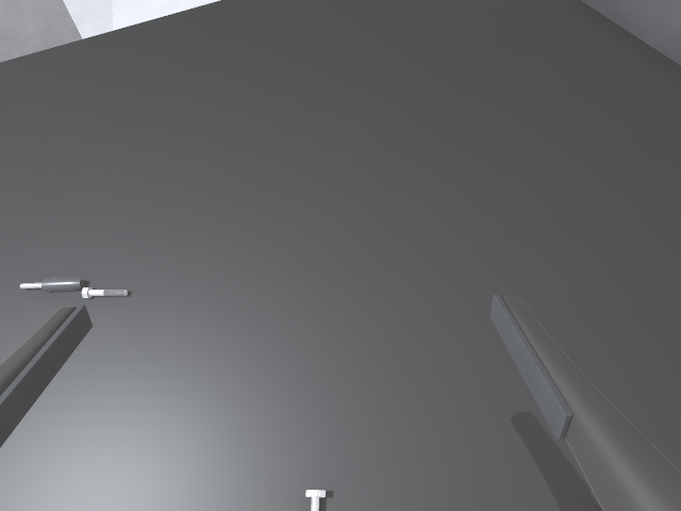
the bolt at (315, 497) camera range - 261 mm
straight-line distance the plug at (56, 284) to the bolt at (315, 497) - 242 mm
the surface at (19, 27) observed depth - 1057 mm
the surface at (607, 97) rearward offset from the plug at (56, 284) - 141 mm
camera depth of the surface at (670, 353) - 322 mm
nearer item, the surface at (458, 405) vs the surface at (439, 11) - The surface at (458, 405)
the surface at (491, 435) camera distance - 289 mm
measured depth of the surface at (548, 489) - 274 mm
